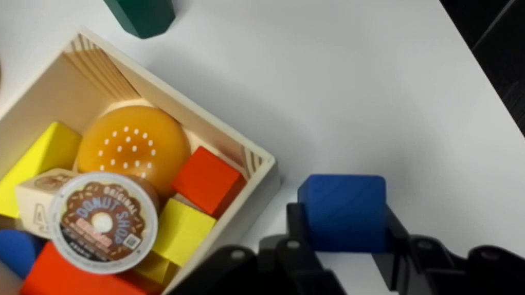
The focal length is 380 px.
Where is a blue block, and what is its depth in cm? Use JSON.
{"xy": [340, 198], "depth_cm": 14.5}
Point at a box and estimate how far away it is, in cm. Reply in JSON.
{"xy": [91, 83], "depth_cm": 22.5}
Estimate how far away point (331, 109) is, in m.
0.247
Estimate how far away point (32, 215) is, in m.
0.206
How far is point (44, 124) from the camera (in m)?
0.215
